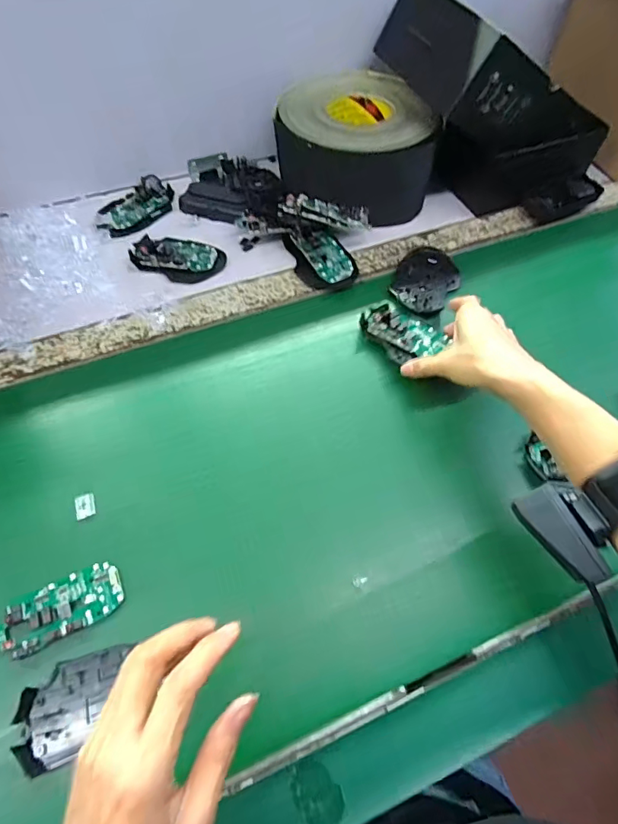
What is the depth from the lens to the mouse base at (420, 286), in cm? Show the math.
Edges: (445, 252), (405, 308)
Actual span across the view ≈ 8.7 cm
Span in pixels = √((445 − 405)² + (308 − 252)²) = 69 px
Focal length ≈ 460 px
Depth = focal length × actual span / span in pixels = 460 × 8.7 / 69 = 58.0 cm
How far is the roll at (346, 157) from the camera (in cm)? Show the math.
Edges: (274, 140), (438, 140)
Actual span across the view ≈ 22.5 cm
Span in pixels = 438 − 274 = 164 px
Depth = focal length × actual span / span in pixels = 460 × 22.5 / 164 = 63.1 cm
